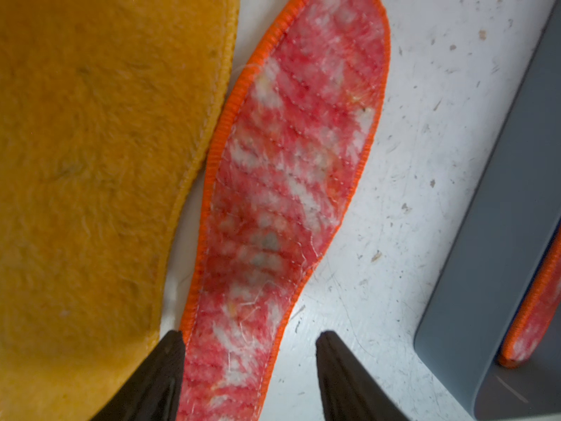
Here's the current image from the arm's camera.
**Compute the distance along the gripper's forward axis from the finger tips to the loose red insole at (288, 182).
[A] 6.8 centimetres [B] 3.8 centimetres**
[B]

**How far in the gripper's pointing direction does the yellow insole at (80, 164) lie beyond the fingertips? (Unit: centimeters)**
1.5 centimetres.

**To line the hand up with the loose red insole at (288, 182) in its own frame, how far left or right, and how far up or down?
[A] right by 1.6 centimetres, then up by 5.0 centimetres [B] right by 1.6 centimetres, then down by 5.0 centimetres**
[A]

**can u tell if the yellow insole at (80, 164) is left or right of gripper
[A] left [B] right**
[A]

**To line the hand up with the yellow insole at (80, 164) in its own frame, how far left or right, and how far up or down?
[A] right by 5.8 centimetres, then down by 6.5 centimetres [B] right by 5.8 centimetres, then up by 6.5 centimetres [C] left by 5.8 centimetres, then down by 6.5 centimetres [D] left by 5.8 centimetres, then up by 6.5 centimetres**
[D]

